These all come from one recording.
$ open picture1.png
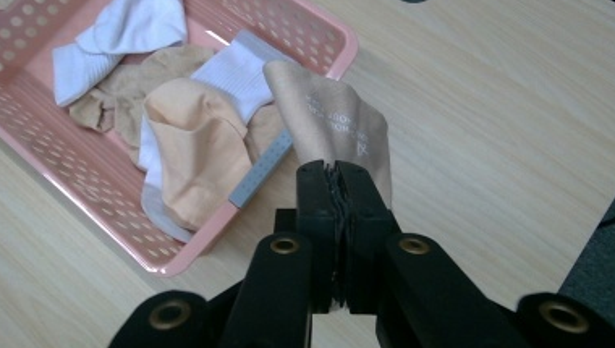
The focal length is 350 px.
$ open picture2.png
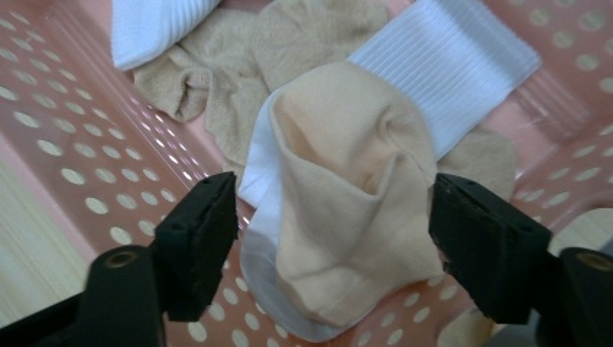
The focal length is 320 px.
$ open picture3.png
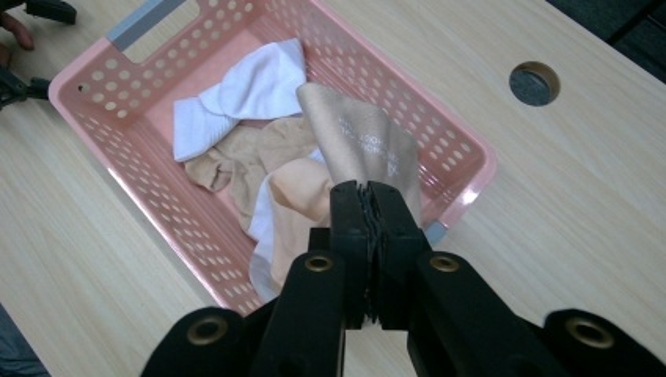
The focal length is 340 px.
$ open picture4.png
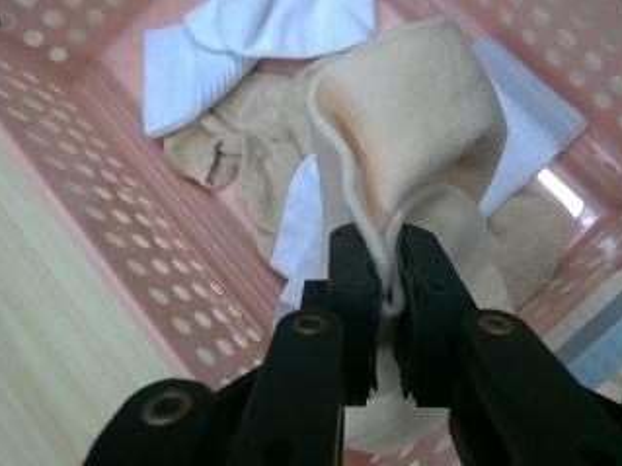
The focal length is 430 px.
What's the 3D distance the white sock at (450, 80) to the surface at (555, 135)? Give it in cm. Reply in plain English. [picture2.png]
About 6.3cm apart.
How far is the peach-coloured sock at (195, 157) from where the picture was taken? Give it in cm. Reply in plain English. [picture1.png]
The camera is 26.8cm from the peach-coloured sock at (195, 157).
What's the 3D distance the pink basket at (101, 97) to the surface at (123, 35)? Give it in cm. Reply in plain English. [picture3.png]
roughly 6.2cm
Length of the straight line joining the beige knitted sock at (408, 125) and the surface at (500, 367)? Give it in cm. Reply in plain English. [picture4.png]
Close to 6.4cm.
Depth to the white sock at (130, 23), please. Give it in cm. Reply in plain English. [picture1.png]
32.9cm from the camera.
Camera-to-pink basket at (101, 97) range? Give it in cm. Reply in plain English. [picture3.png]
The pink basket at (101, 97) sits about 30.6cm away.
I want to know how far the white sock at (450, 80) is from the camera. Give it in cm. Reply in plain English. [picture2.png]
It's roughly 16.1cm from the lens.
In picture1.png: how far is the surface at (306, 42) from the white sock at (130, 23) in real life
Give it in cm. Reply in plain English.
Just about 17.7cm.
